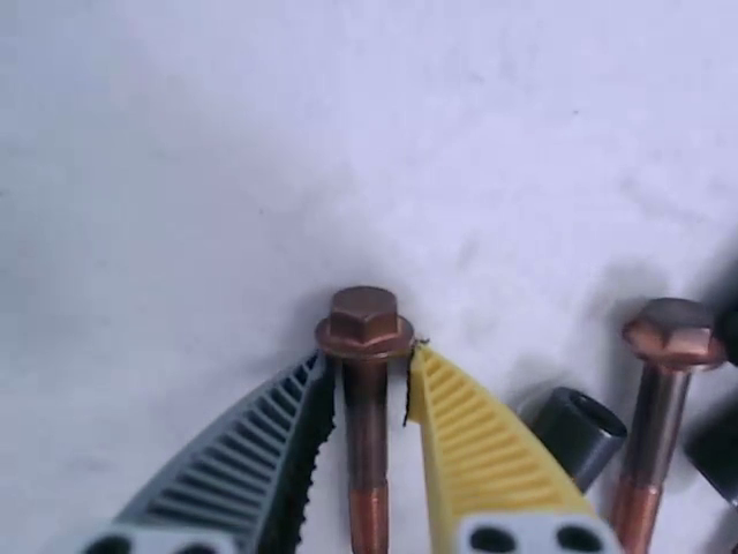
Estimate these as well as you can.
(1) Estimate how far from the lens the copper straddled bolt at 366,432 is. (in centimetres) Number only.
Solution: 12.3
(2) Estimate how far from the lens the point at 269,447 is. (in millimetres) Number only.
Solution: 92
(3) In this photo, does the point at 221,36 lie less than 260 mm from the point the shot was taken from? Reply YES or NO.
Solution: YES.
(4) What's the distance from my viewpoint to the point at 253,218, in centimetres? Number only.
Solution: 12.0
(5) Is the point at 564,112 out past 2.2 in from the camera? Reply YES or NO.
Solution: YES.
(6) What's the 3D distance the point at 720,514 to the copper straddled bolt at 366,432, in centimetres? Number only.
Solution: 10.7
